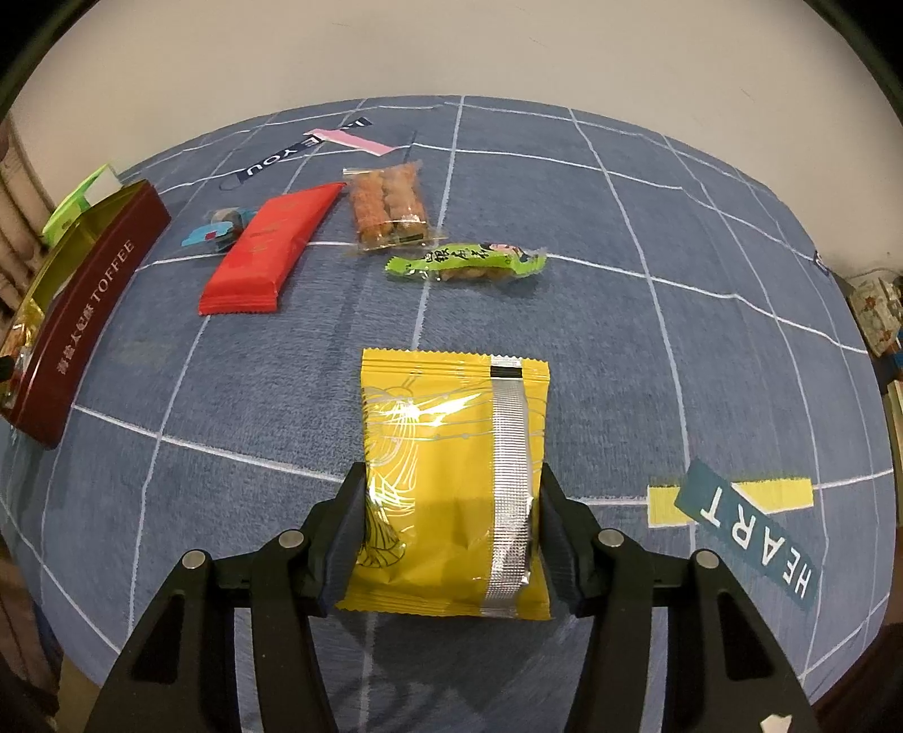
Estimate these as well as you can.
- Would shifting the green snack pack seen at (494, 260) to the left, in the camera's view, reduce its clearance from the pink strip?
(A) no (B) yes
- (B) yes
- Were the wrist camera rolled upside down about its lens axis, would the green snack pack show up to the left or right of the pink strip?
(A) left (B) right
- (A) left
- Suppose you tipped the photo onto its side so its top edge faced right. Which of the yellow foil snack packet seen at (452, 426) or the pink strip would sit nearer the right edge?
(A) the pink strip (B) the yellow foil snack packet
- (A) the pink strip
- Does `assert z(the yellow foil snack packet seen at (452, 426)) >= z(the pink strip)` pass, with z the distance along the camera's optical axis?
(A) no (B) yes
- (A) no
